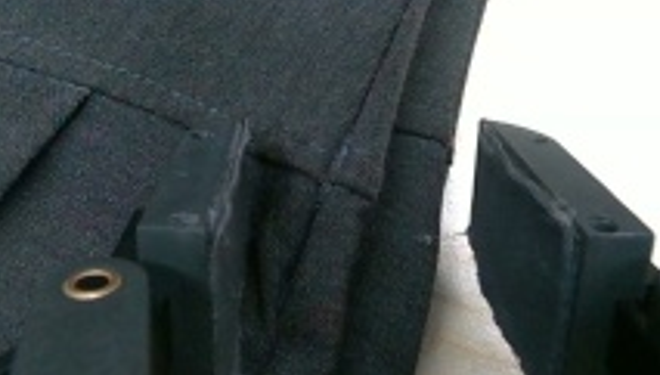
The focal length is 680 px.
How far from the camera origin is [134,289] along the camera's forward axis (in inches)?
2.63

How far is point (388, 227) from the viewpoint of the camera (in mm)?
128

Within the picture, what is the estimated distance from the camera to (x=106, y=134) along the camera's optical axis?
14.3 centimetres

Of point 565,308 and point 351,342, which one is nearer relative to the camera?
point 565,308

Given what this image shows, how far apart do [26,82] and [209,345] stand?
0.104 meters

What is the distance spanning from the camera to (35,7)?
16.2cm

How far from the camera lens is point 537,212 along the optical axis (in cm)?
8.1

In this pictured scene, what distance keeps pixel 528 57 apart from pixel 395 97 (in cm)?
4.2

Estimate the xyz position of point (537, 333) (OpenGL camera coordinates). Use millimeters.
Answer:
(24, -17, -82)

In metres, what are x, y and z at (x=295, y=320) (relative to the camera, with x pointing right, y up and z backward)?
(-0.006, -0.022, -0.113)

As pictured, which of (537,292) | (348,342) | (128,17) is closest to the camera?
(537,292)

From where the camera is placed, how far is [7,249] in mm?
128

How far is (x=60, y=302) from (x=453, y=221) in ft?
0.288

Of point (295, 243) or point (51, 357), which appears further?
point (295, 243)

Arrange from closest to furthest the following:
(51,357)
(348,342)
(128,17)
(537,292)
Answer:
(51,357)
(537,292)
(348,342)
(128,17)

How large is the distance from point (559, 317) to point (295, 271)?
2.06 inches

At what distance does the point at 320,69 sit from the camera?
0.150m

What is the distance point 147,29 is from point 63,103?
0.091 feet

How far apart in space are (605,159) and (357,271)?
7.0cm

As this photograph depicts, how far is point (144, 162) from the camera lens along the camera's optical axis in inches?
5.42

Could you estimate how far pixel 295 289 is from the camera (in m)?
0.116

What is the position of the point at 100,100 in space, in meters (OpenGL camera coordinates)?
(-0.052, 0.020, -0.149)

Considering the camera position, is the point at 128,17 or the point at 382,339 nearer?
the point at 382,339
